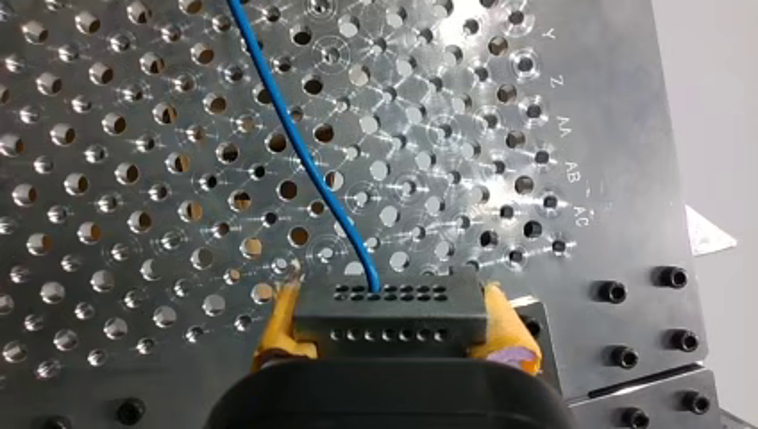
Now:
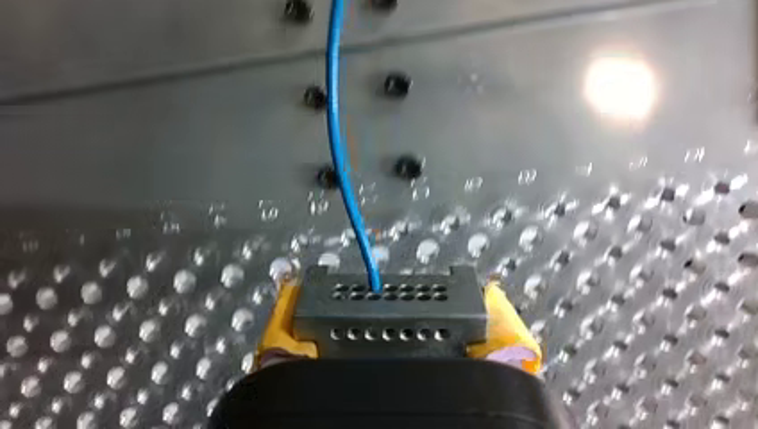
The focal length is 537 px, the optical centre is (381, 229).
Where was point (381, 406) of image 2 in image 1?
on the gripper
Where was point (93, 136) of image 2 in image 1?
out of view
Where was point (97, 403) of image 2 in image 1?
out of view
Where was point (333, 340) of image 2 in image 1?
moved
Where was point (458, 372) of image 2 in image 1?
on the gripper
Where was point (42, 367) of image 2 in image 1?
out of view
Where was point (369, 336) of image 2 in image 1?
moved
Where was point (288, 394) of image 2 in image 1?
on the gripper
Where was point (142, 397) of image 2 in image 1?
out of view
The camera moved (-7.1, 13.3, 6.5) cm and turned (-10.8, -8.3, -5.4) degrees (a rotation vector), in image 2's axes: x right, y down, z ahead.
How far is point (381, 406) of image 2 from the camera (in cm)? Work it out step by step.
In image 1: it moves with the camera, so can't triangulate
Depth ~ 7.6 cm
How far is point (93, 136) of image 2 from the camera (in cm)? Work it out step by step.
In image 1: out of view, so can't triangulate
Depth ~ 20.6 cm
